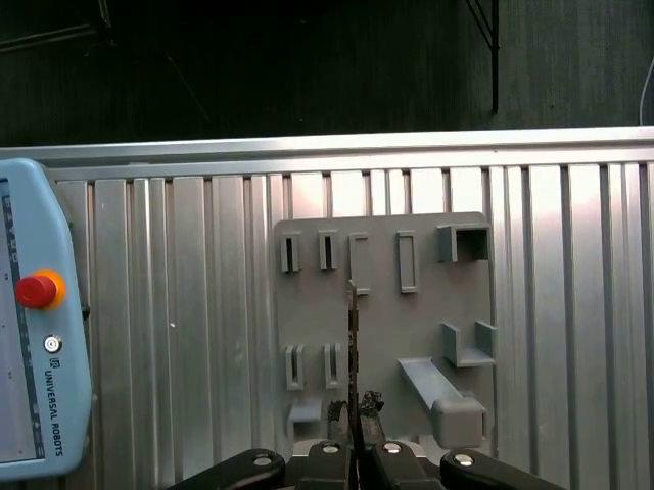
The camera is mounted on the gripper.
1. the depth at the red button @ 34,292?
about 0.345m
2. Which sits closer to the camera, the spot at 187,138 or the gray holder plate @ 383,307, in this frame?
the gray holder plate @ 383,307
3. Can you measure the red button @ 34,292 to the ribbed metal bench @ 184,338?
about 0.135m
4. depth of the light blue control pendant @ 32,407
about 0.370m
